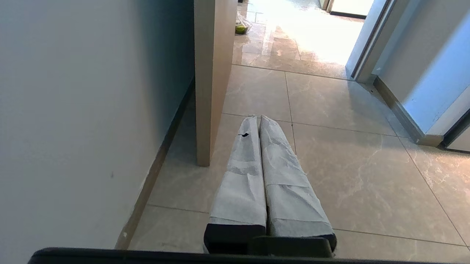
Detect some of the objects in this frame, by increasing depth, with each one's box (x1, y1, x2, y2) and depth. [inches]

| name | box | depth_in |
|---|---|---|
| wooden door | [194, 0, 237, 166] | 24.7 |
| clear plastic bag | [235, 11, 252, 34] | 87.3 |

